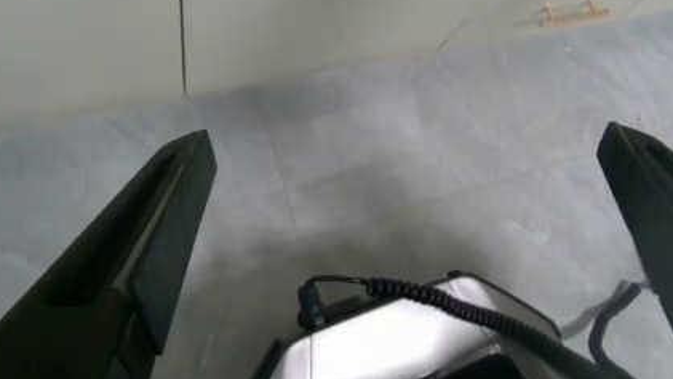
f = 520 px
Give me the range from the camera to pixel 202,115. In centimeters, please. 76.2 centimeters
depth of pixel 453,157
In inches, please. 35.7 inches
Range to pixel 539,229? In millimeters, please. 949 millimeters
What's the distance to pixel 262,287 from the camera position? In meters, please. 0.777 meters
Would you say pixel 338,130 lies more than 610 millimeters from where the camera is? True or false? true
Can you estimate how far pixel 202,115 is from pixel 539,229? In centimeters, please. 62.7 centimeters
